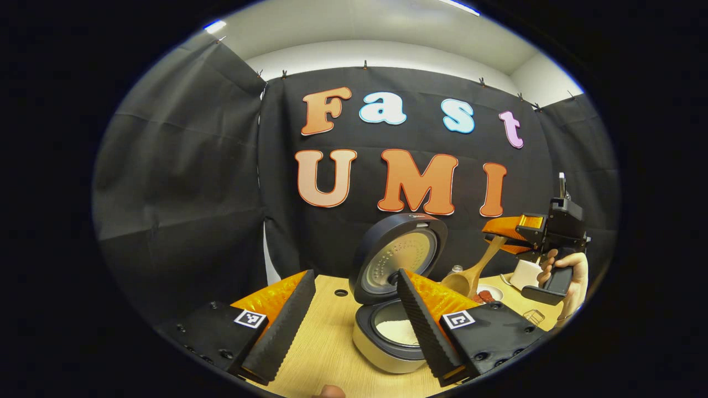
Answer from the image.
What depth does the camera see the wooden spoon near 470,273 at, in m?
0.229
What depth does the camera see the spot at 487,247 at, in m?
0.693
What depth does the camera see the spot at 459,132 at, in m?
0.686
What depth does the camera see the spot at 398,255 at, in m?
0.326
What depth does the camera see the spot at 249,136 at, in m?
0.769
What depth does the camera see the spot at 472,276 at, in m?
0.223
